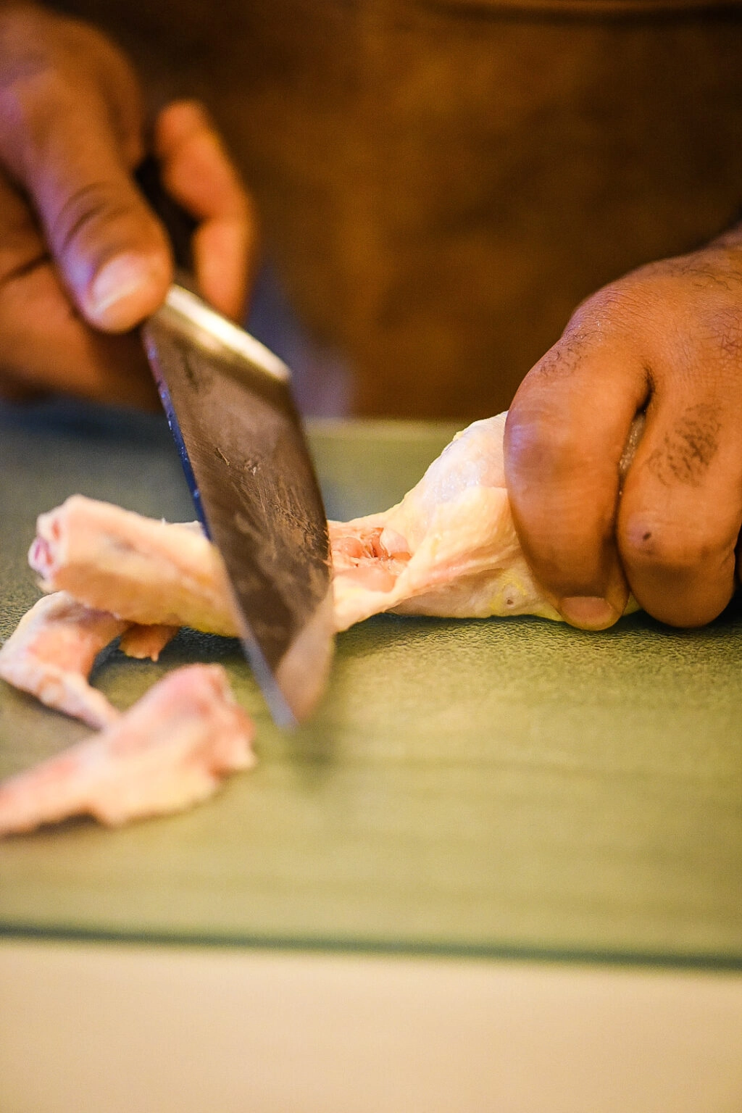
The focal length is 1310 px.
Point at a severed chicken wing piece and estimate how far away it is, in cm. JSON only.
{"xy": [367, 552], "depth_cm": 27.3}
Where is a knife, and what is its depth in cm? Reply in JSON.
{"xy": [248, 479], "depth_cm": 25.7}
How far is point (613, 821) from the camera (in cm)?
21.1
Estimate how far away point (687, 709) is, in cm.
23.9
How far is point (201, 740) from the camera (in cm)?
21.5
